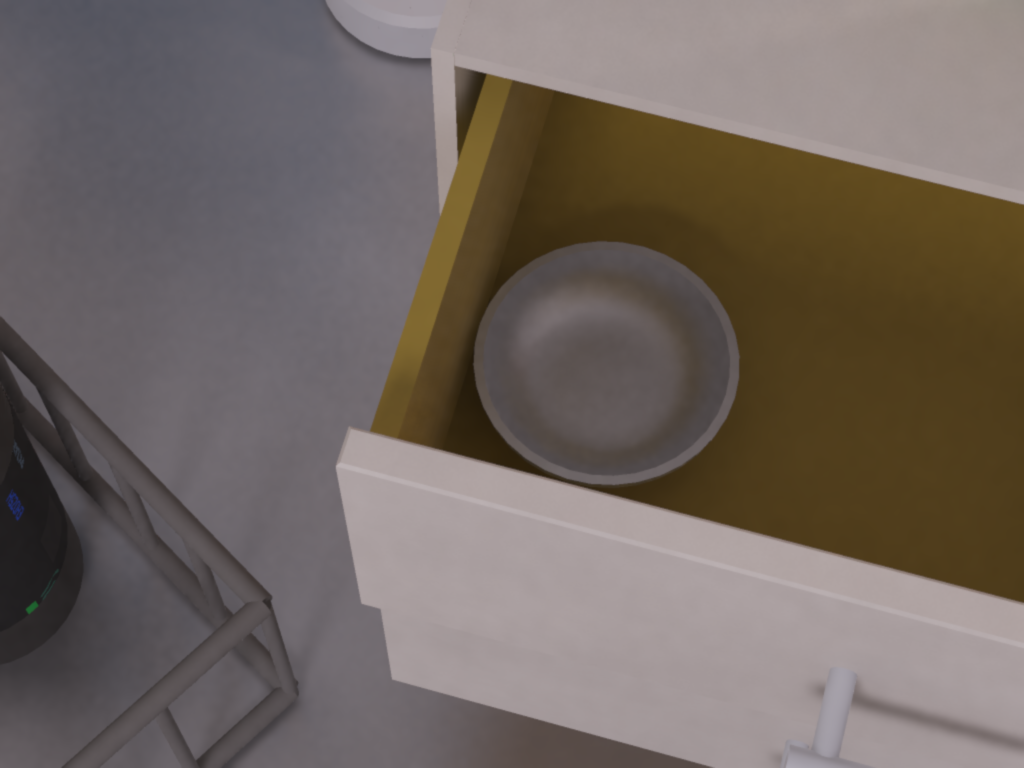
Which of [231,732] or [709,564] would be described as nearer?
[709,564]

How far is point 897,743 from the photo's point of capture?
2.258 feet

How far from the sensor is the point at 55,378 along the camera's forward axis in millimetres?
895

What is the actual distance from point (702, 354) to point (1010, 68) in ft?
0.483

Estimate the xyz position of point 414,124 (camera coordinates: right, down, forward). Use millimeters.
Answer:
(-47, -126, 1091)

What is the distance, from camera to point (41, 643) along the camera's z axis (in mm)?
986

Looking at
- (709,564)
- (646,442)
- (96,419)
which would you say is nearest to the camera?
(709,564)

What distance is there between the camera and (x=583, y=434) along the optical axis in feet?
2.390

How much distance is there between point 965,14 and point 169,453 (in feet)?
1.618

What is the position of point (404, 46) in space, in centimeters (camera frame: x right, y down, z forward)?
(-5.2, -16.4, 109.3)

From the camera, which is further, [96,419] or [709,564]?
[96,419]

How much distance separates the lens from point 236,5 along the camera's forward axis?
1.117m

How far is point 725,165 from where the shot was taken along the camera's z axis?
772mm

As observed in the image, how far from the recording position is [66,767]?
0.833m

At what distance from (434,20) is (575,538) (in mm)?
524

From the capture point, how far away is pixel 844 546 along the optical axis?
0.718 meters

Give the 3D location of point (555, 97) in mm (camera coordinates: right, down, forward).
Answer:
(15, -99, 782)

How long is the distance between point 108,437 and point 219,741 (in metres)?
0.156

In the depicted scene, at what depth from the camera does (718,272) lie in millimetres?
756

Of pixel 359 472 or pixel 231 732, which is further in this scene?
pixel 231 732

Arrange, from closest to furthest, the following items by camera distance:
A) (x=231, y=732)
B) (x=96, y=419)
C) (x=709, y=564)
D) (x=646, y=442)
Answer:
(x=709, y=564)
(x=646, y=442)
(x=96, y=419)
(x=231, y=732)

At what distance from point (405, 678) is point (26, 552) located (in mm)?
179

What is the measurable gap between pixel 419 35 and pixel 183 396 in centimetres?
20.9
